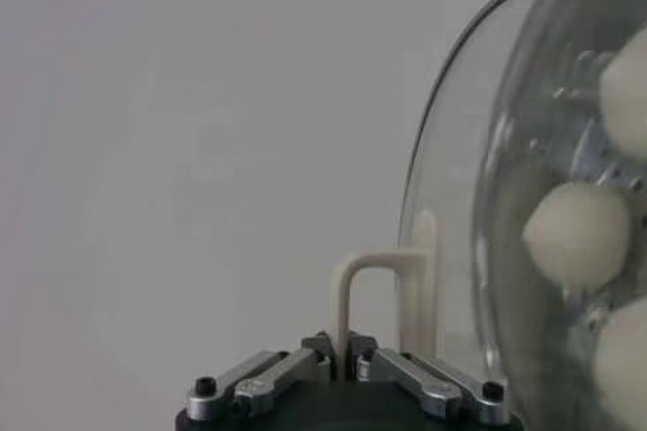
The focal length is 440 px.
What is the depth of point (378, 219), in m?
0.515
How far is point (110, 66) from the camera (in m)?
0.523
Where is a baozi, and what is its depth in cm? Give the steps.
Pixel: (577, 231)
Endpoints: (550, 278), (612, 191)
Size in pixels = sqrt((612 - 550)^2 + (278 - 191)^2) = 107 px
Real size: about 6.7 cm
Distance from the camera = focal length * real size / size in pixels = 440 * 6.7 / 107 = 27.6 cm
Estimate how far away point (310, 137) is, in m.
0.518
